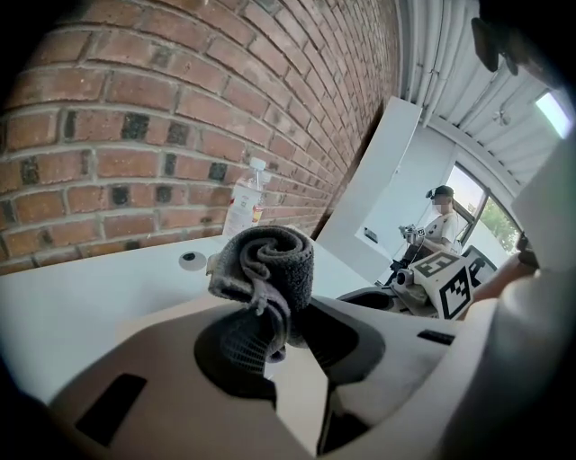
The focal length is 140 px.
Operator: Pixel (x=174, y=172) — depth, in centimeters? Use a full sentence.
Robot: The z-distance from the camera to pixel (x=174, y=172) is 21 centimeters.
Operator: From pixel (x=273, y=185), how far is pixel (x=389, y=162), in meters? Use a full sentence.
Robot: The vector from pixel (x=273, y=185) to pixel (x=389, y=162) has a length of 0.91 meters.
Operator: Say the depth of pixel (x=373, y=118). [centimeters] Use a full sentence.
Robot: In camera coordinates, pixel (x=373, y=118) has a depth of 78 centimeters.
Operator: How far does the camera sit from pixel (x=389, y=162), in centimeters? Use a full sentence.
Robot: Relative to the camera, pixel (x=389, y=162) sits at a depth of 78 centimeters.
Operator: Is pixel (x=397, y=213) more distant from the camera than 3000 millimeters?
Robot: no
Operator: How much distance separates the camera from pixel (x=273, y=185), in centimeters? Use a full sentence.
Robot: Pixel (x=273, y=185) lies at roughly 45 centimeters from the camera.
